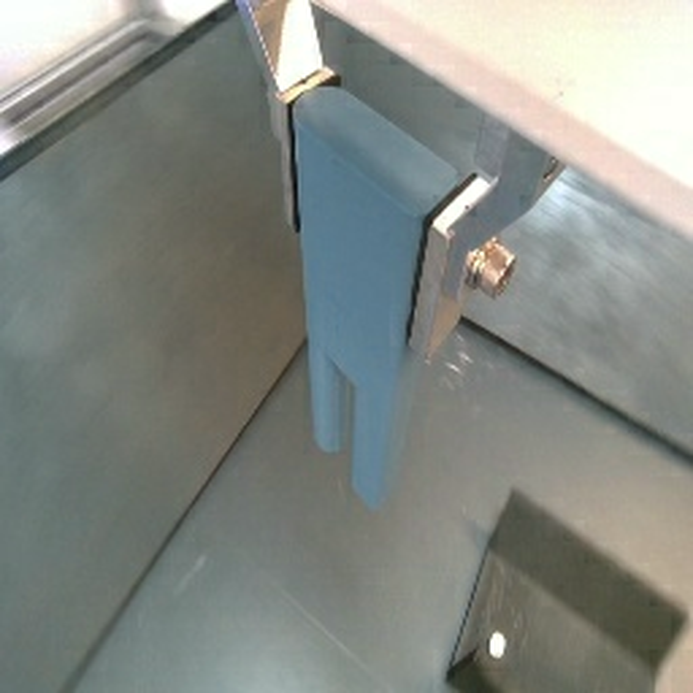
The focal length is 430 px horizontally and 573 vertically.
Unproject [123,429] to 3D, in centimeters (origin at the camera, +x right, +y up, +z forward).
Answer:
(-15.6, -4.3, 30.4)

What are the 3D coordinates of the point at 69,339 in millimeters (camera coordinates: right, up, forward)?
(-183, 5, 285)

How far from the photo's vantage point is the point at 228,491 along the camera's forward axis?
1.138ft

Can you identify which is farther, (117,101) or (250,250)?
(250,250)

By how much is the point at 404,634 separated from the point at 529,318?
0.238 meters

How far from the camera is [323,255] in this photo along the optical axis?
14.8cm

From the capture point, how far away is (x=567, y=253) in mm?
381

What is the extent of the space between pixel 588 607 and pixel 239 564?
0.253 metres

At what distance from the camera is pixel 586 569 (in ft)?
0.963

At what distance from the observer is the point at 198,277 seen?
344 mm

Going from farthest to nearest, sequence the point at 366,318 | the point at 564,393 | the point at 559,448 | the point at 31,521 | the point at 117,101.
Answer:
the point at 564,393
the point at 559,448
the point at 117,101
the point at 31,521
the point at 366,318

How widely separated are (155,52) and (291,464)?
0.892ft

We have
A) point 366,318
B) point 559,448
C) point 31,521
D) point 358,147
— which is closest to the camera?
point 358,147

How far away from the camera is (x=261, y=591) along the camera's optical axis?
312 mm

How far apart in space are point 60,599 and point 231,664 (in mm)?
117

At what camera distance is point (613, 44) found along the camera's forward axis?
0.209 ft

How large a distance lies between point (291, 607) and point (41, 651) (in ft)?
0.527

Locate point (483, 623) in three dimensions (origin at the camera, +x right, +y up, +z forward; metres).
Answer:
(0.102, -0.146, 0.297)

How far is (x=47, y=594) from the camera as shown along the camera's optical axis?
273 millimetres

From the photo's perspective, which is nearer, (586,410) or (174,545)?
(174,545)

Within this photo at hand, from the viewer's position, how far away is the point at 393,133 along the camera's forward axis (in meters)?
0.123

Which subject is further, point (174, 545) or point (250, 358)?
point (250, 358)

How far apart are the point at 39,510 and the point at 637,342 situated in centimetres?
47.0
